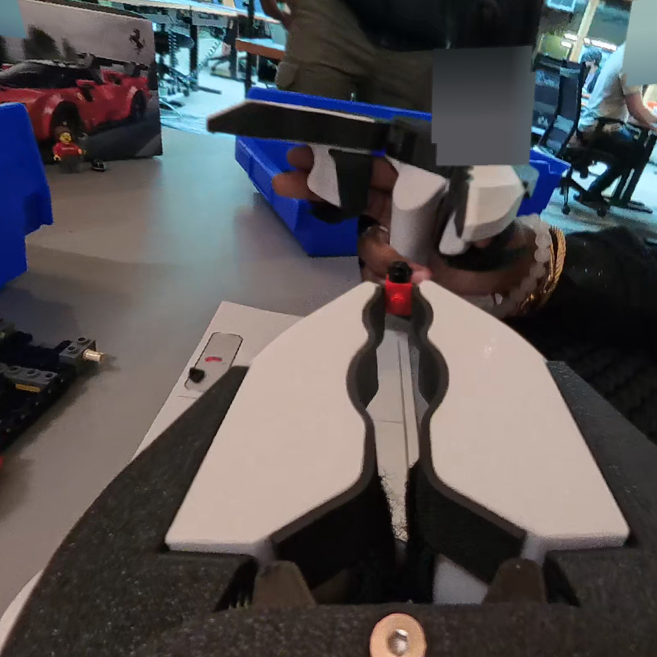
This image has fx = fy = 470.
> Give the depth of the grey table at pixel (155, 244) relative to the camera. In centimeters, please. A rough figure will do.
Depth: 40 cm.
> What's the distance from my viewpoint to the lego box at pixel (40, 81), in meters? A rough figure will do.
The depth is 0.48 m.
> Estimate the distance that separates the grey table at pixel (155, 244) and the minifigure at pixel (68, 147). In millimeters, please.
I get 182 mm.
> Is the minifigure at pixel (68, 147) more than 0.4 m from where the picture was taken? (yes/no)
Yes
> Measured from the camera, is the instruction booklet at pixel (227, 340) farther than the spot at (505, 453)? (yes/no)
Yes
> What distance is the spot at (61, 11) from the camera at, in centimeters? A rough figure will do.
Close to 47 cm.
